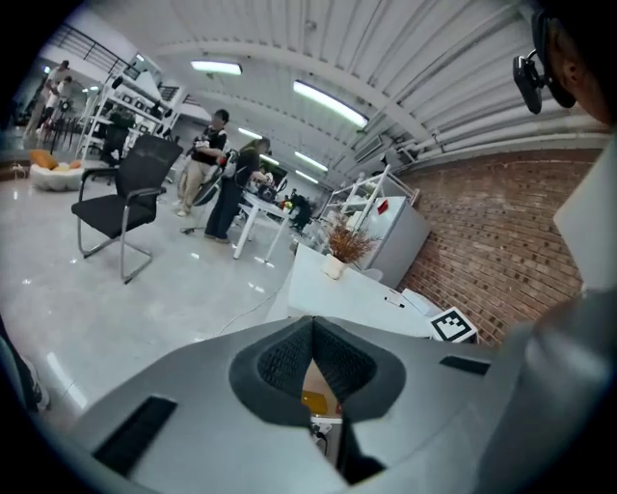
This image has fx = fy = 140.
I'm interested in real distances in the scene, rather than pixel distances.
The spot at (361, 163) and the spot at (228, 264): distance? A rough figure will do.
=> 3.6 meters
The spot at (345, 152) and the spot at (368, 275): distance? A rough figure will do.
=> 3.5 meters
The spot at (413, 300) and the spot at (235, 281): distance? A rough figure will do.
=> 1.6 meters
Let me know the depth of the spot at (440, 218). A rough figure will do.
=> 1.4 meters
